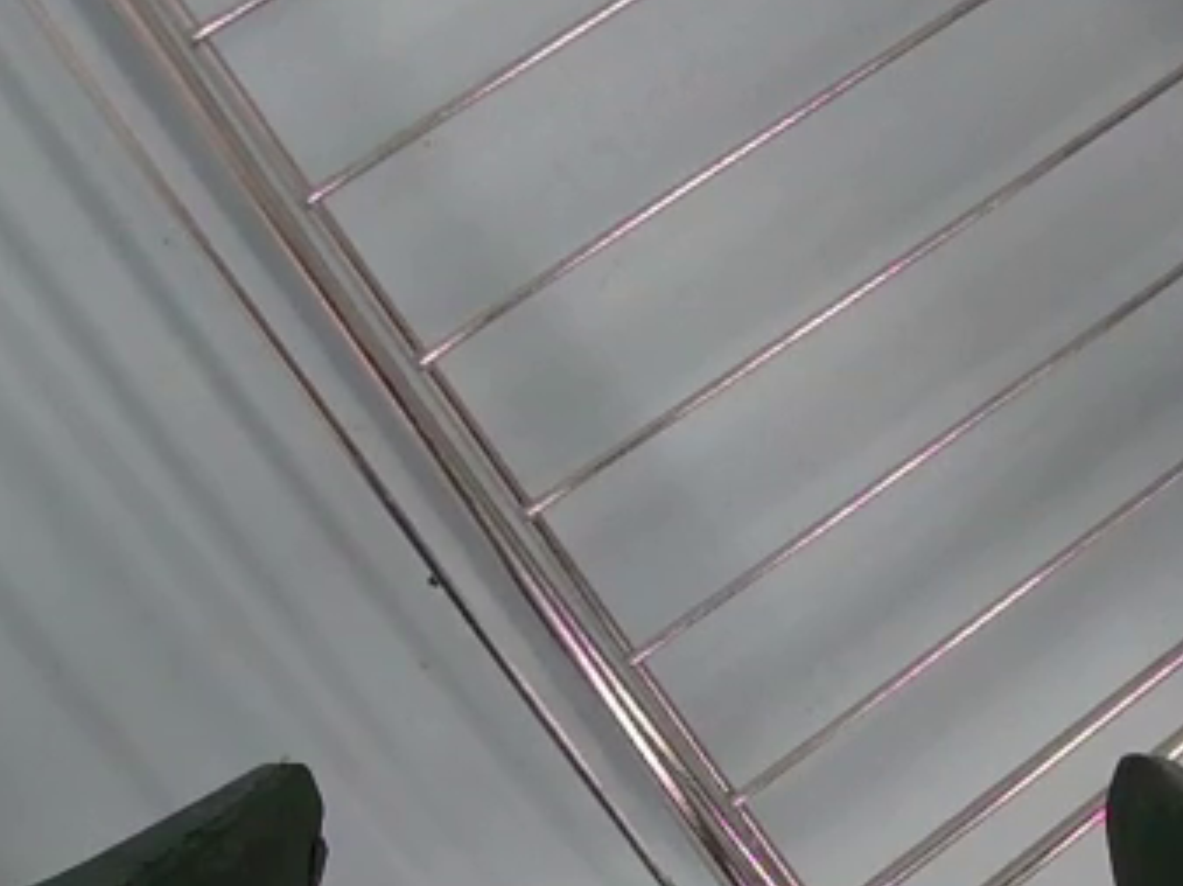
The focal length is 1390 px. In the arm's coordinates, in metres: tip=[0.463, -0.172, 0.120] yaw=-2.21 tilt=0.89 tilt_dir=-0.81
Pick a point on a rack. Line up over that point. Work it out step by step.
Rack: at (687, 288)
Where the gripper would land: (592, 706)
Error right in the image: about 0.018 m
Error up in the image: about 0.076 m
Image right, in the arm's axes = (cos(yaw), sin(yaw)) = (cos(-2.21), sin(-2.21)) = (-0.597, -0.803)
Image up, in the arm's axes = (-sin(yaw), cos(yaw)) = (0.803, -0.597)
Move = error right * image right + error up * image up = 0.018 * (-0.597, -0.803) + 0.076 * (0.803, -0.597) = (0.050, -0.060) m
Target = tip + move = (0.463, -0.172) + (0.050, -0.060) = (0.513, -0.232) m
Distance to move = sqrt(0.050^2 + (-0.060)^2) = 0.078 m
Lined up to begin with (within 0.02 m)? 0.078 >= 0.02, so no
